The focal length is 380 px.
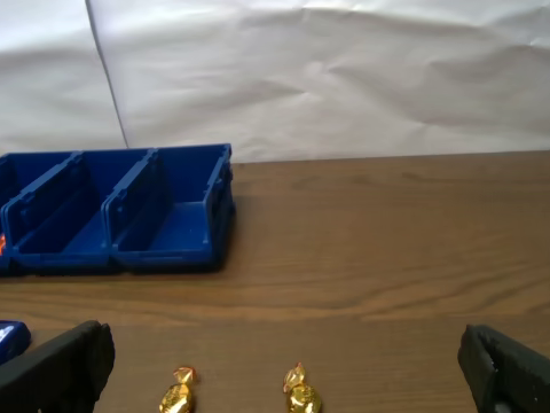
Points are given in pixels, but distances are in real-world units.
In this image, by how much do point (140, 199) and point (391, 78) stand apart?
0.37 m

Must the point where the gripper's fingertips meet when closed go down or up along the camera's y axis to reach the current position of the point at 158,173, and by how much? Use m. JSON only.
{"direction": "up", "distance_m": 0.070}

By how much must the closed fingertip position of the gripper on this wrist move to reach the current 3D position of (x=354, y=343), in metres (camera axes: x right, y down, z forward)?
(0.059, 0.078, 0.197)

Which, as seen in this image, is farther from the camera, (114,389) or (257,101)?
(257,101)

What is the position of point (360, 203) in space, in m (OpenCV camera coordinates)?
(0.112, -0.004, 0.485)

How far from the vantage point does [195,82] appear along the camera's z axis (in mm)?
530

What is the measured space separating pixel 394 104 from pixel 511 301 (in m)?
0.32

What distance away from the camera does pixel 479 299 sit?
1.069 feet

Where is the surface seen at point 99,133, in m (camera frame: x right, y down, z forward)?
(-0.268, -0.111, 0.584)

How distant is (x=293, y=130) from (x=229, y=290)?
28.7cm

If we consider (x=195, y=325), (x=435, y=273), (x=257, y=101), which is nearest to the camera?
(x=195, y=325)

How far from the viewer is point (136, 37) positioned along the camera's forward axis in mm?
507

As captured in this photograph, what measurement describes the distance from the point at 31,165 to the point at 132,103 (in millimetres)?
157

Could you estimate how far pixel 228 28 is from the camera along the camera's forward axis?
1.606ft

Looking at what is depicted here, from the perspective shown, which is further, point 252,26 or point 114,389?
point 252,26

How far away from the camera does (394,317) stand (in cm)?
31.6

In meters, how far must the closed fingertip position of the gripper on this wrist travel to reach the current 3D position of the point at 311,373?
0.20

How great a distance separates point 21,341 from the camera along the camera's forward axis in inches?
12.02

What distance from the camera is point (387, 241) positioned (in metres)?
0.41

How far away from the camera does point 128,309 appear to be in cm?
34.9

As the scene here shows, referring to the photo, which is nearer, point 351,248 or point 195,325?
point 195,325

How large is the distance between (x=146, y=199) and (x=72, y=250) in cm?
10.2

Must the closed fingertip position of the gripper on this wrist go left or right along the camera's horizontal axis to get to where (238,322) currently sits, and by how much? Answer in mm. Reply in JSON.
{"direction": "left", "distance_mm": 35}

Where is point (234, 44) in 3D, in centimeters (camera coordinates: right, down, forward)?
(-5.3, -21.5, 50.0)

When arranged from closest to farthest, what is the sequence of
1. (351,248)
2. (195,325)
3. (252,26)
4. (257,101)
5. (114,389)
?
(114,389) < (195,325) < (351,248) < (252,26) < (257,101)

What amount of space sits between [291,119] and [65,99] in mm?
333

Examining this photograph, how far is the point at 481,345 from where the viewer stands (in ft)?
0.29
